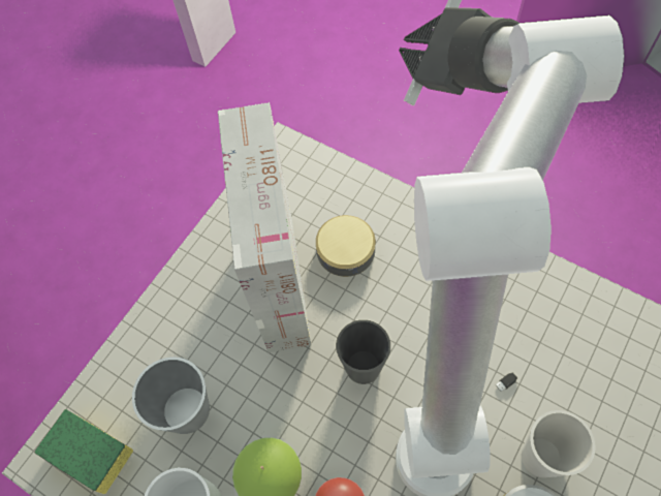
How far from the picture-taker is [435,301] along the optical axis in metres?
0.510

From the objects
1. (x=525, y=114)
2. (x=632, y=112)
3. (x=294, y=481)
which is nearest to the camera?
(x=525, y=114)

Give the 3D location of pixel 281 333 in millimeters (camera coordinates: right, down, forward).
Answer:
(-62, 108, 832)

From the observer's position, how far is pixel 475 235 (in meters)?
0.424

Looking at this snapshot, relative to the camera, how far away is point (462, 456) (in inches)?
26.32

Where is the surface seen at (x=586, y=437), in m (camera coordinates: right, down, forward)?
(0.287, 0.212, 0.739)

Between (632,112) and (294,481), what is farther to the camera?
(632,112)

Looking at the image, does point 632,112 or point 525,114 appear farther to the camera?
point 632,112

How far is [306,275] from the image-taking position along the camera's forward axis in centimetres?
93.9

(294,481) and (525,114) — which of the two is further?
(294,481)

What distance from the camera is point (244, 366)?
88.2cm

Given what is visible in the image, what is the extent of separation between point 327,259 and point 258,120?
9.77 inches

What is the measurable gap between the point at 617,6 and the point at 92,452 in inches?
66.11

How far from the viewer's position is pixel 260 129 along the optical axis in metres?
0.730

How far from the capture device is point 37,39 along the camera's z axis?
2.149 meters

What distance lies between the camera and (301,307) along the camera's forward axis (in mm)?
767

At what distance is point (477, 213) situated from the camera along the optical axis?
0.424m

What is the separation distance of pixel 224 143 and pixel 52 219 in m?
1.292

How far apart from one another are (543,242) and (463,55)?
279 mm

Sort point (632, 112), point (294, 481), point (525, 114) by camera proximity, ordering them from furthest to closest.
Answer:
point (632, 112), point (294, 481), point (525, 114)

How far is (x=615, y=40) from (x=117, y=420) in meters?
0.719

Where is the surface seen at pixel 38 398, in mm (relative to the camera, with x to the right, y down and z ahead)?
(-711, 366, 1604)

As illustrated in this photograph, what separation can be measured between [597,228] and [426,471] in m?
1.264
